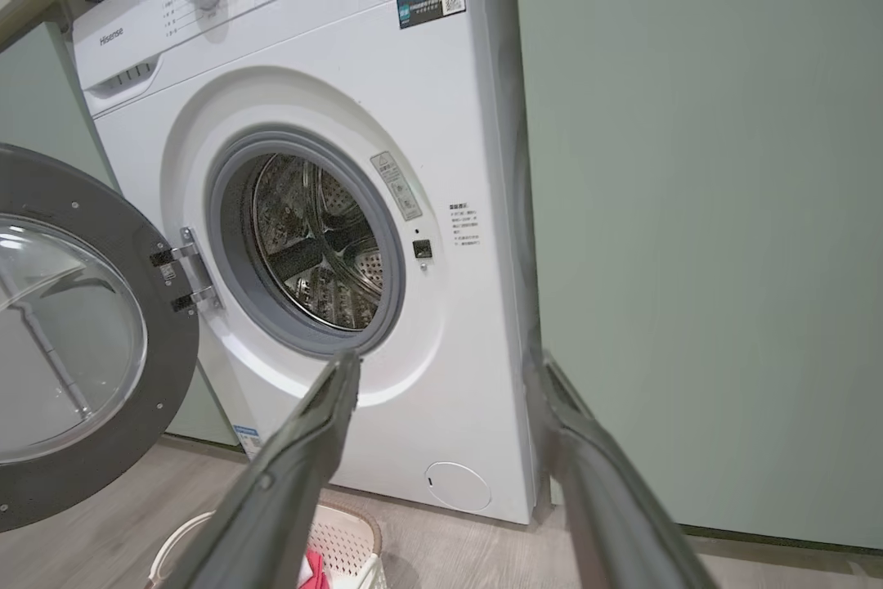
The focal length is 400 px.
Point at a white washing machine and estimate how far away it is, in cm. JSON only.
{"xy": [309, 119], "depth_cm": 47.2}
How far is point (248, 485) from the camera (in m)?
0.07
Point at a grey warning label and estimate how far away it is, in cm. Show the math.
Location: (389, 170)
Edge pixels: (379, 154), (416, 218)
Apparent span = sqrt((416 - 379)^2 + (218 - 154)^2) = 74 px
True span: about 8.4 cm
Distance from the camera = focal length * true span / apparent span = 400 * 8.4 / 74 = 45.4 cm
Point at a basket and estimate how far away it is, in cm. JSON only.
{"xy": [345, 530], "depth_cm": 56.9}
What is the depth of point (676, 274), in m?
0.39
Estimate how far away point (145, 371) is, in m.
0.57
